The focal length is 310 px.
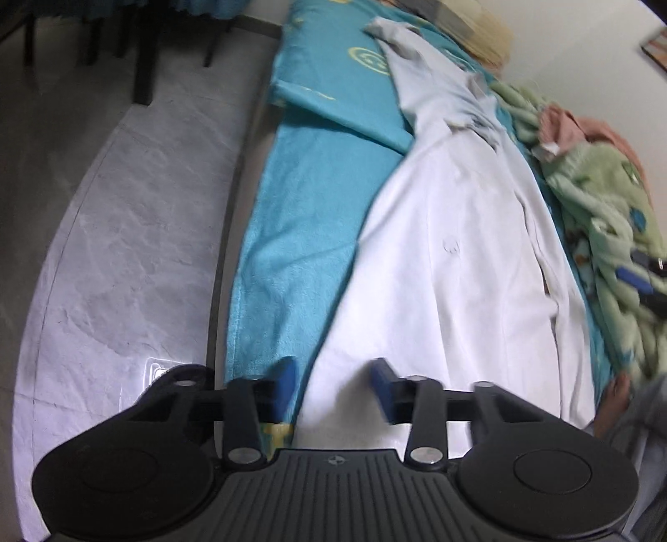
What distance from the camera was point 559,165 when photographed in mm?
562

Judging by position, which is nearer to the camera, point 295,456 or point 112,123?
point 295,456

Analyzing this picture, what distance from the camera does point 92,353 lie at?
41.8 cm

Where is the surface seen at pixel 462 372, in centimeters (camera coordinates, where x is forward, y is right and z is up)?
(20.3, 8.9, -5.8)

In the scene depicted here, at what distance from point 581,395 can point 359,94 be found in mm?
446

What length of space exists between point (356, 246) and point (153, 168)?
62.0cm

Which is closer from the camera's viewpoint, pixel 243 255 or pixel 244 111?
pixel 243 255

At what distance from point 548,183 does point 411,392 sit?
735 mm

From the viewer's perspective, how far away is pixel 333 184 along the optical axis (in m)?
0.235

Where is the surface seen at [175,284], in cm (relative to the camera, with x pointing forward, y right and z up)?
(53.9, -30.8, 1.4)

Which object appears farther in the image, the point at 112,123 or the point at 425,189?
the point at 112,123

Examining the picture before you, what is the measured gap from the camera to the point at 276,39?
992mm

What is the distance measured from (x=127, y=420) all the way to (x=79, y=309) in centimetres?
54.7

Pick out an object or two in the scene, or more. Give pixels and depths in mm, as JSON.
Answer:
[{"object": "tiled floor", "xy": [124, 229], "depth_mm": 512}]

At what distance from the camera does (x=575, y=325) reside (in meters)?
0.326

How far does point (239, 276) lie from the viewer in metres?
0.205

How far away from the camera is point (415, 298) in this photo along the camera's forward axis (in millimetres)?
203

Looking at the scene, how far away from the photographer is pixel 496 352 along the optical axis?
0.225m
